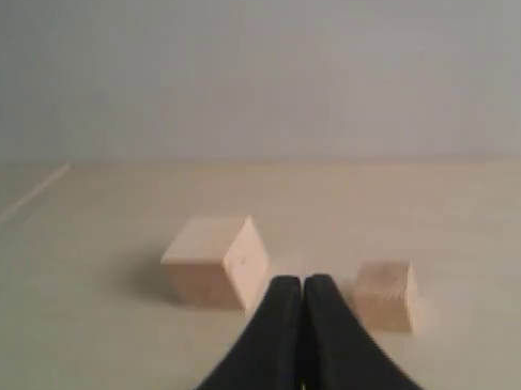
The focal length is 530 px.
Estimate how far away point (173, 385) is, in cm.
51.9
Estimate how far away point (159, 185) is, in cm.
88.6
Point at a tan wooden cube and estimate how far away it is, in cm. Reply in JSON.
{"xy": [215, 264], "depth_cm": 53.9}
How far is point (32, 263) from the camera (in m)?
0.781
